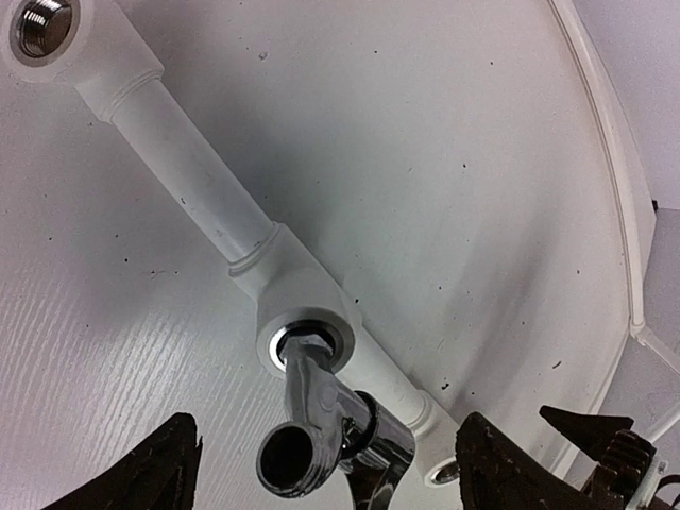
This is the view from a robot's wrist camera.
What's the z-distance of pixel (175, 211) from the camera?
15 centimetres.
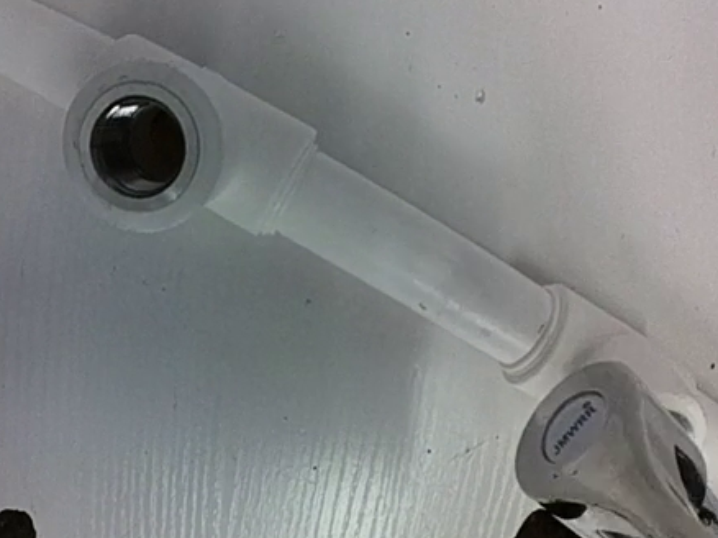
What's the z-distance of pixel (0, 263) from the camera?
16 centimetres.
